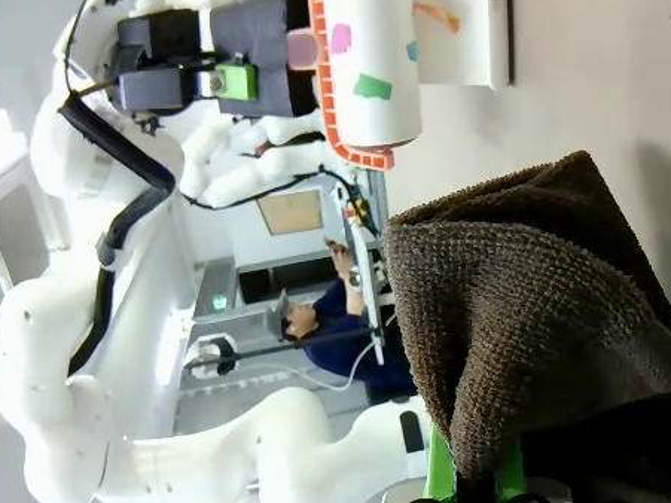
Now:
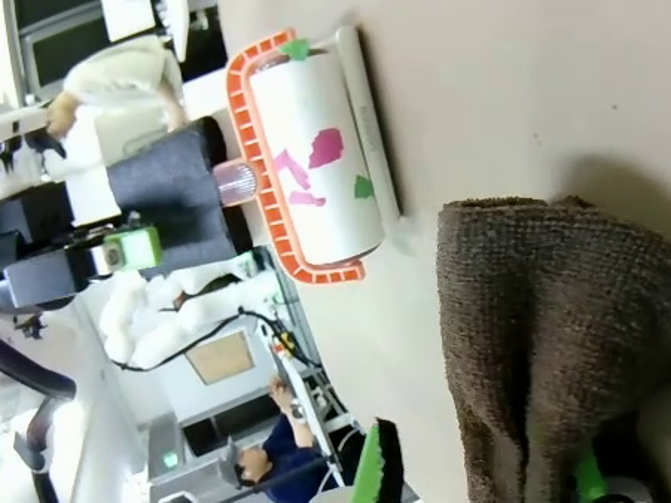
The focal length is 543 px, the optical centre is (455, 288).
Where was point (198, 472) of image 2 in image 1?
[244, 319]
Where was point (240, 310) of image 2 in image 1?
[320, 168]
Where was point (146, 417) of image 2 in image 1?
[205, 257]
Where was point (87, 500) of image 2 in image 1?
[128, 324]
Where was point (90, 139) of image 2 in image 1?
out of view
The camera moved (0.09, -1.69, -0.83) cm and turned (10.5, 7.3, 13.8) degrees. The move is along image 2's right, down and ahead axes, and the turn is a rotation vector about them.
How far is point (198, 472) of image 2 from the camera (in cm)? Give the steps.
In image 1: (244, 319)
Lens distortion: too large to triangulate
Estimated depth ≈ 442.2 cm
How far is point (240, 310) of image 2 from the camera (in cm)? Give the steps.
In image 1: (320, 168)
Lens distortion: too large to triangulate
Estimated depth ≈ 192.8 cm
